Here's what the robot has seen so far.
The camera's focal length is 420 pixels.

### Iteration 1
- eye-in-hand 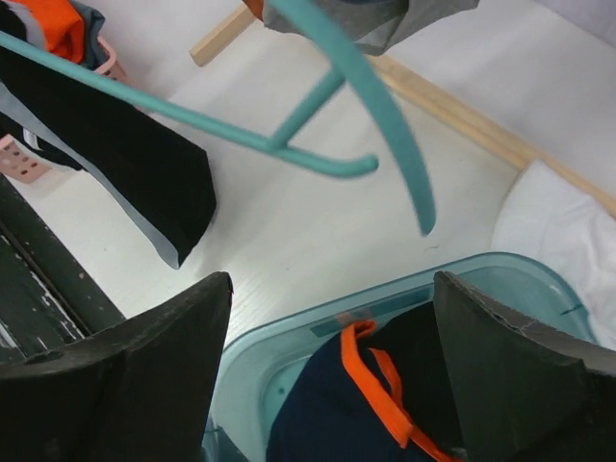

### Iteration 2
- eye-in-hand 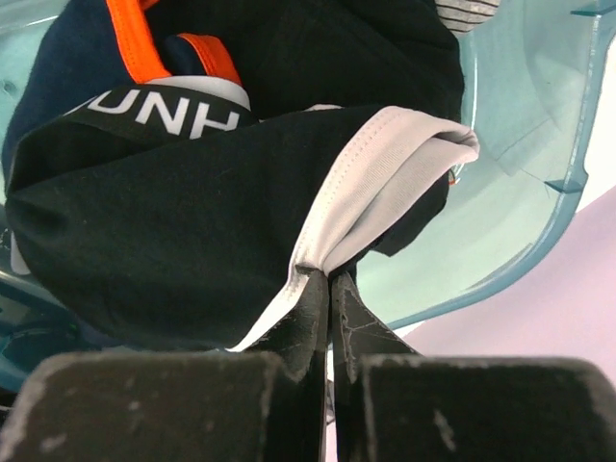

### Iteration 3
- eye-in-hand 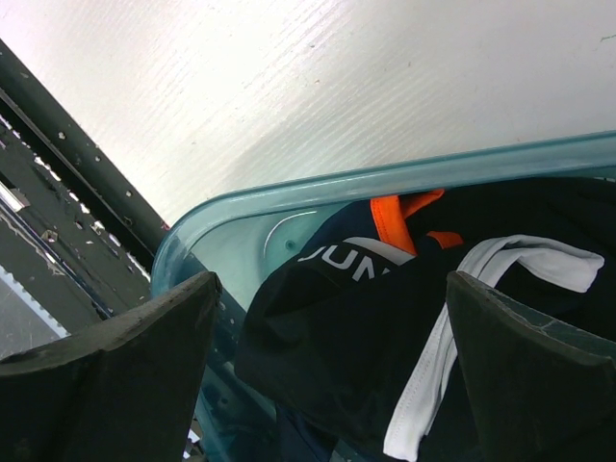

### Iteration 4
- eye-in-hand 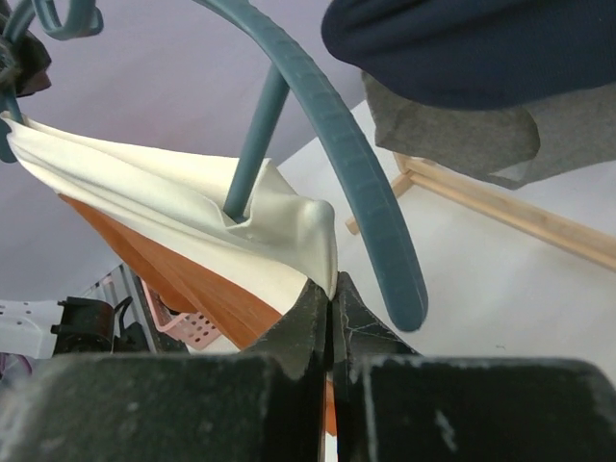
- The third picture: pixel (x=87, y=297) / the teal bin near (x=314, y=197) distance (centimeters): 26.7
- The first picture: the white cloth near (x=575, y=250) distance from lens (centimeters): 43.4
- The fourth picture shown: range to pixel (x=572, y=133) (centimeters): 34.3
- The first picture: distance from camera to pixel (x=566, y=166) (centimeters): 45.3
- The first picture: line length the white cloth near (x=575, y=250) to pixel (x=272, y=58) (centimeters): 46.4
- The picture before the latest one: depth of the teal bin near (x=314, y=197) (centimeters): 20.5
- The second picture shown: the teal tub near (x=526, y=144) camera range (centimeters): 26.3
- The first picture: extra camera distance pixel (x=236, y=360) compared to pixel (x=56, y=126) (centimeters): 7.5
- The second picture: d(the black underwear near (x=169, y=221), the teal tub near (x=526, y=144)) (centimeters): 22.7
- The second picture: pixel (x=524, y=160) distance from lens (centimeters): 26.9
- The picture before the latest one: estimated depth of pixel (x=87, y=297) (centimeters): 37.2
